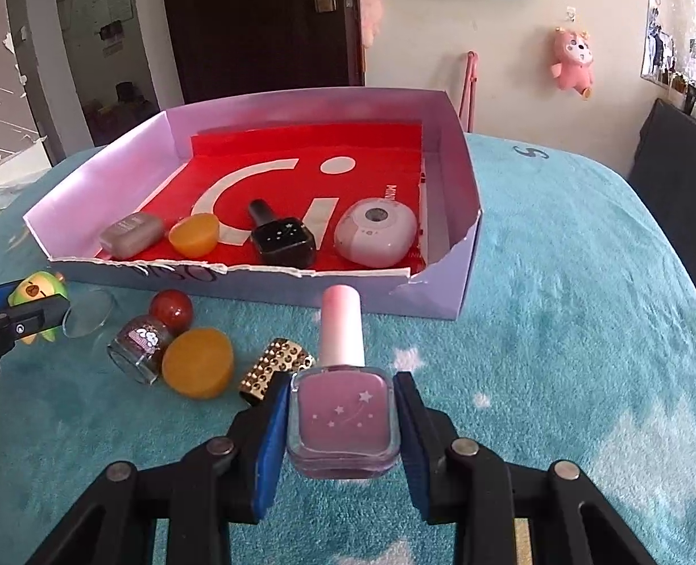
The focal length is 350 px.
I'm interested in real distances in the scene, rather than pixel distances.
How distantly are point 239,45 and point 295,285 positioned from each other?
111.4 centimetres

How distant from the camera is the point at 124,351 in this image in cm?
14.2

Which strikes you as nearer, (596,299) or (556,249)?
(596,299)

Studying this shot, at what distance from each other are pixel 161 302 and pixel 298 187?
0.519 ft

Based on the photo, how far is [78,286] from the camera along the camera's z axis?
0.703 ft

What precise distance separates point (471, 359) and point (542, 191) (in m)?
0.20

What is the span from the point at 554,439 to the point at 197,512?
0.464 ft

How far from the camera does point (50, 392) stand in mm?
148

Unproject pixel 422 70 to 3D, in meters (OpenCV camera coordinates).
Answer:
(0.262, -0.738, 1.030)

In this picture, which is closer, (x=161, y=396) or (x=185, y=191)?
(x=161, y=396)

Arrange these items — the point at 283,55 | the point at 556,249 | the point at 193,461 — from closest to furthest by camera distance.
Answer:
the point at 193,461, the point at 556,249, the point at 283,55

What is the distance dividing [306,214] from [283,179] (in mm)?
65

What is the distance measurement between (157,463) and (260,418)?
0.276 ft

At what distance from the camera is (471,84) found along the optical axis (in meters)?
0.98

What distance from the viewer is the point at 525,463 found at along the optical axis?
4.61 inches

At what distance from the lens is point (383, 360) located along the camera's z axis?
161 mm

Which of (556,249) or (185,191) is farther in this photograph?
(185,191)

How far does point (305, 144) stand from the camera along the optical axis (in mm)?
327

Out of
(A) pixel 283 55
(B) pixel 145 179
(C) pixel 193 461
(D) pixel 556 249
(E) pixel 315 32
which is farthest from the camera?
(A) pixel 283 55

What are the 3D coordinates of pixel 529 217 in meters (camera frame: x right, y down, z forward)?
(0.141, -0.051, 0.241)

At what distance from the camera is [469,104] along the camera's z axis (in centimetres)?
104.0

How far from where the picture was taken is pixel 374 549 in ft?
0.33

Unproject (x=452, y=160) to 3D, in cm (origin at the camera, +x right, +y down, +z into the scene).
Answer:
(7.2, -8.4, 22.2)
